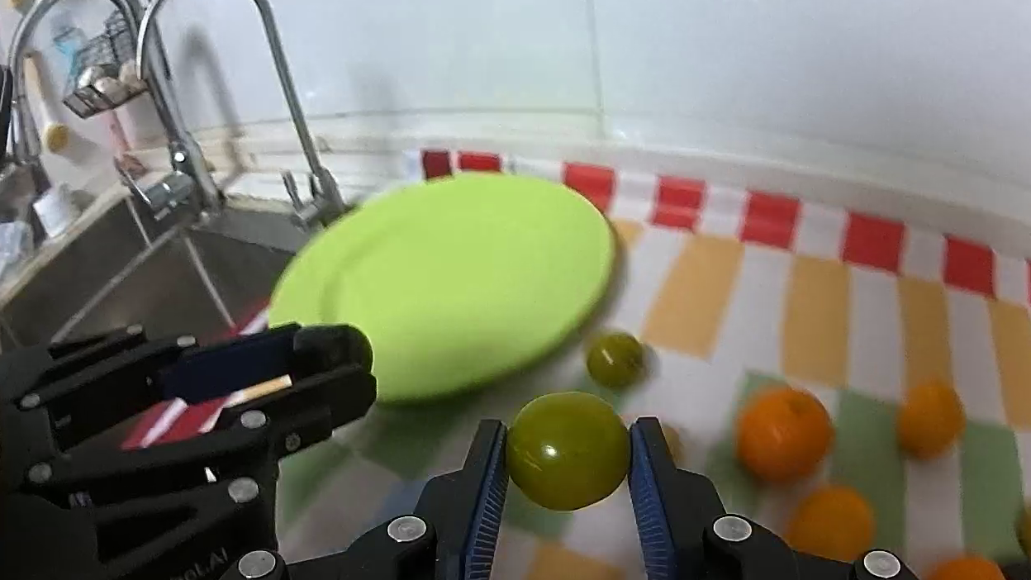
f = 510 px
Measured from the camera, the farther of the steel sink and the large green fruit near (x=569, y=463) is the steel sink.
Edge to edge, the smaller green fruit near (x=615, y=360) spans 3 centimeters.
In terms of distance to the camera, between the smaller green fruit near (x=615, y=360) and the striped cloth the larger belongs to the striped cloth.
